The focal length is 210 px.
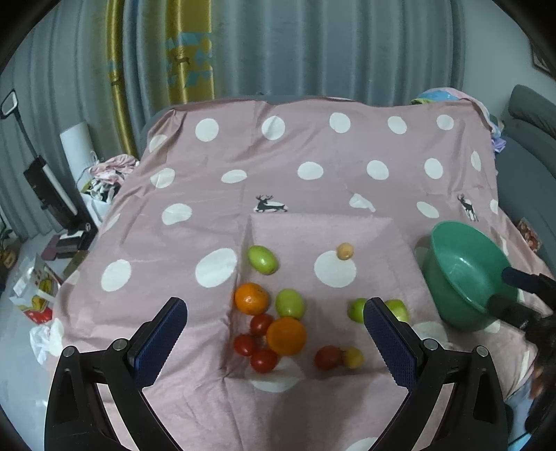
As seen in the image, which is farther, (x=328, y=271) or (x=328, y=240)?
(x=328, y=240)

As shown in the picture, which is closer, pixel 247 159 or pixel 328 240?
pixel 328 240

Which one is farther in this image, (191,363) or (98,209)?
(98,209)

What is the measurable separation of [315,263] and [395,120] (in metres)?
0.567

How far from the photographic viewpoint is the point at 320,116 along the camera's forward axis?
55.1 cm

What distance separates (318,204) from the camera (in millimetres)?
449

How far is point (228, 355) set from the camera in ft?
0.689

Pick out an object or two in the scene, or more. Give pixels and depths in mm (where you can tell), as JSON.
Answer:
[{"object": "vacuum", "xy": [52, 187]}, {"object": "grey sofa", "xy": [528, 139]}, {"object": "pink polka-dot cloth", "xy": [313, 180], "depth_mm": 524}, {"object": "empty green bowl", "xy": [466, 278]}]

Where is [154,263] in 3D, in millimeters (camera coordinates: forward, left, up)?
(327, 210, -46)

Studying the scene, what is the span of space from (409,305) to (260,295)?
0.210 meters

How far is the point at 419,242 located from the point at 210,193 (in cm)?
47.6

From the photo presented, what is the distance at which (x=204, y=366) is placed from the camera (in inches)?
7.68

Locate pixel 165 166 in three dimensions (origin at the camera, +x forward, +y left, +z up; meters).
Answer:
(0.527, 0.313, 0.201)

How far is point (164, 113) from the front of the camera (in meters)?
0.492

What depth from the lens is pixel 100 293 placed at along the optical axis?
0.269m

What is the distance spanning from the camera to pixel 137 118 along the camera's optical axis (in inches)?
27.95

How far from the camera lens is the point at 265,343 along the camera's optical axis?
234mm

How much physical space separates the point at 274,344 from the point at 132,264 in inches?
11.34
